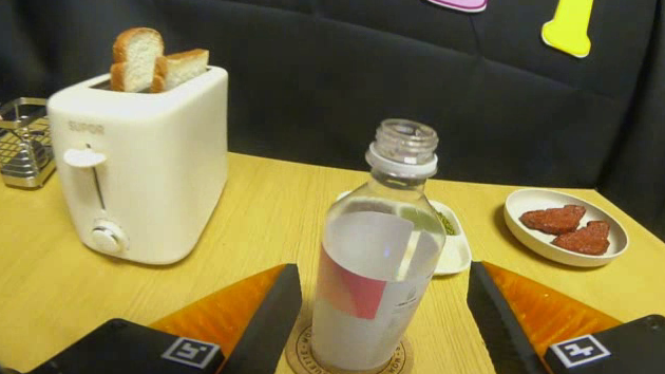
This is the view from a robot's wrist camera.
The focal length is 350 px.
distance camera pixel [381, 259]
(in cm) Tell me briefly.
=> From the viewpoint of this photo, pixel [381, 259] is 14.1 centimetres away.
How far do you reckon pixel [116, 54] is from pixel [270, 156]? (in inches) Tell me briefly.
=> distance from pixel [116, 54] to pixel [270, 156] is roughly 15.3 inches
